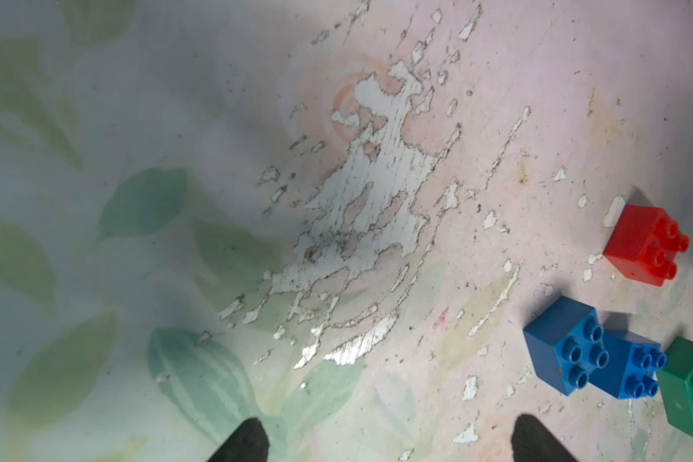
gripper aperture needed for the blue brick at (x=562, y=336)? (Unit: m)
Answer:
about 0.041 m
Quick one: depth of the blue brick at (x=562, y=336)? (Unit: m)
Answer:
about 0.165 m
